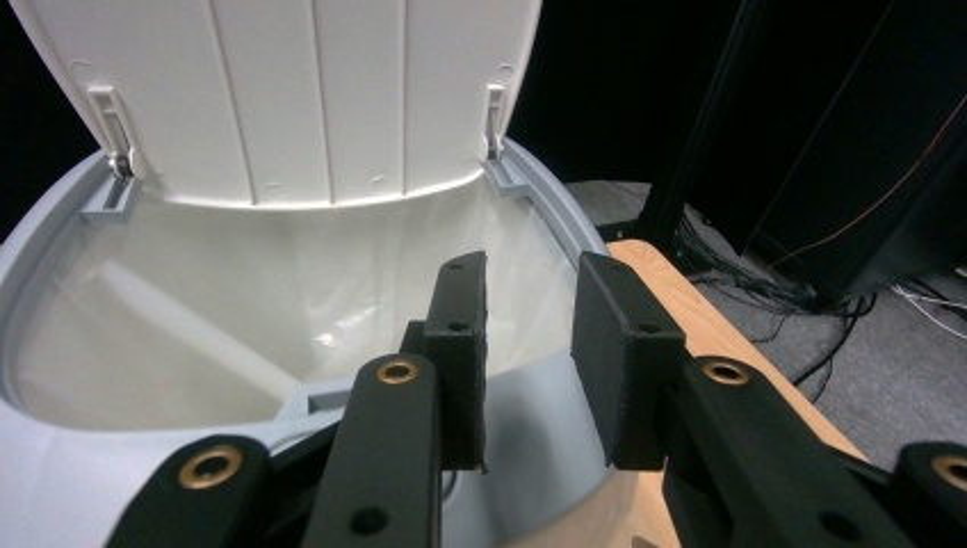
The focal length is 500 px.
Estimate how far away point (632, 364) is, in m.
0.076
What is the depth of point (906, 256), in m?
1.404
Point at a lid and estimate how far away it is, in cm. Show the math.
Pixel: (293, 103)
Opposite edges: (74, 103), (512, 103)
Apparent span = 512 - 74 = 438 px
True span ≈ 16.0 cm
Depth = focal length × true span / apparent span = 500 × 16.0 / 438 = 18.3 cm
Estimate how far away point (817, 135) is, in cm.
123.5
